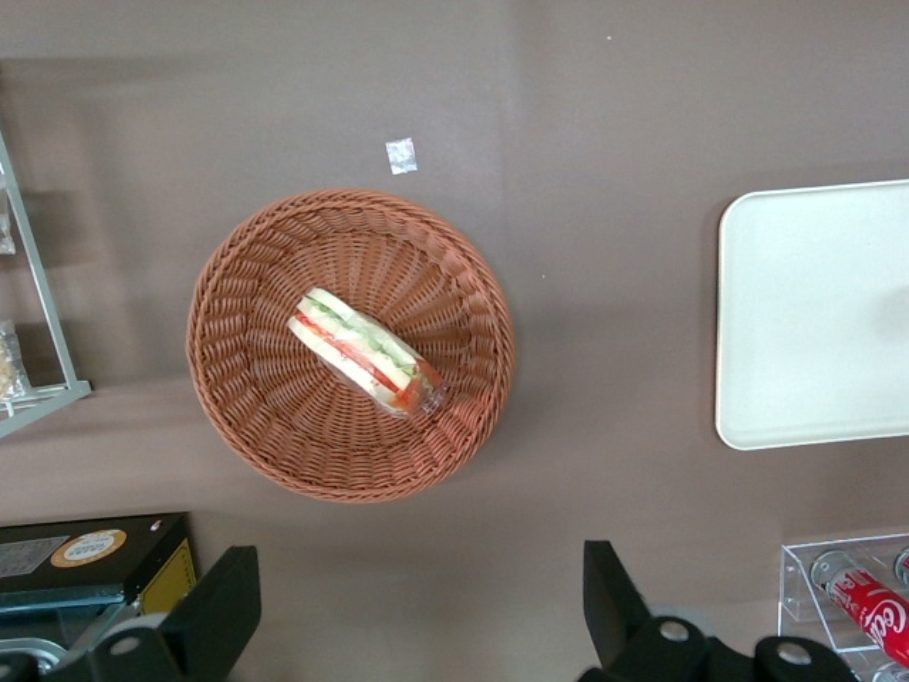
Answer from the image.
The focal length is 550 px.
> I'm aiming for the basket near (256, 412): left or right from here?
left
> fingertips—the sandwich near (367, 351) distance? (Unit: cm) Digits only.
30.1
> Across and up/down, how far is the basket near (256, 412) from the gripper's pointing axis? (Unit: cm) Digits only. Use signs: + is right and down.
(-18.5, 7.3)
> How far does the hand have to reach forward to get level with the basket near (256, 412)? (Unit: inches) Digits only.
14.7
